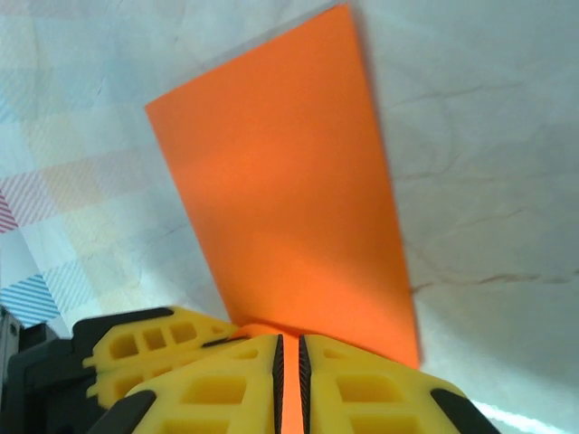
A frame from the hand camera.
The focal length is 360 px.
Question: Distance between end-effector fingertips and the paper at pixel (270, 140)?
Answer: 6.1 cm from the fingertips.

